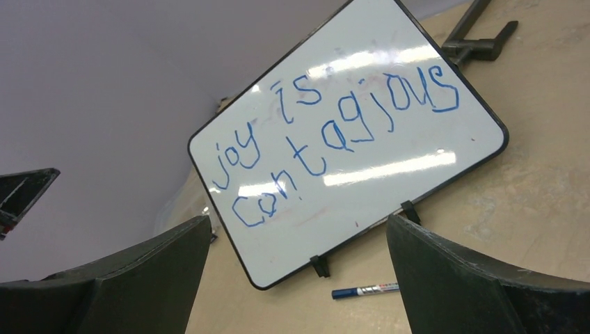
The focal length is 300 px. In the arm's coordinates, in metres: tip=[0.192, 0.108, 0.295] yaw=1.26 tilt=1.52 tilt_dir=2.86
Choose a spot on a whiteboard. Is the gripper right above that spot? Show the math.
Whiteboard: pixel (361, 123)
Spot straight below the gripper: (455, 331)
Gap right in the picture ≈ -0.020 m
Gap up in the picture ≈ 0.251 m
Picture right, in the arm's axes = (cos(yaw), sin(yaw)) = (cos(1.26), sin(1.26)) = (0.306, 0.952)
Picture up, in the arm's axes = (-sin(yaw), cos(yaw)) = (-0.952, 0.306)
Move = gap right × picture right + gap up × picture up = -0.020 × (0.306, 0.952) + 0.251 × (-0.952, 0.306) = (-0.245, 0.058) m
New position = tip + move = (0.192, 0.108) + (-0.245, 0.058) = (-0.053, 0.166) m
Distance to move = √((-0.245)² + 0.058²) = 0.252 m
Lined up (within 0.02 m)? 0.252 ≥ 0.02, so no
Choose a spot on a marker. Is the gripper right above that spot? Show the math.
Marker: pixel (384, 288)
Spot straight below the gripper: (455, 331)
Gap right in the picture ≈ -0.069 m
Gap up in the picture ≈ 0.059 m
Picture right, in the arm's axes = (cos(yaw), sin(yaw)) = (cos(1.26), sin(1.26)) = (0.306, 0.952)
Picture up, in the arm's axes = (-sin(yaw), cos(yaw)) = (-0.952, 0.306)
Move = gap right × picture right + gap up × picture up = -0.069 × (0.306, 0.952) + 0.059 × (-0.952, 0.306) = (-0.077, -0.048) m
New position = tip + move = (0.192, 0.108) + (-0.077, -0.048) = (0.115, 0.060) m
Distance to move = √((-0.077)² + (-0.048)²) = 0.091 m
Lined up (within 0.02 m)? 0.091 ≥ 0.02, so no
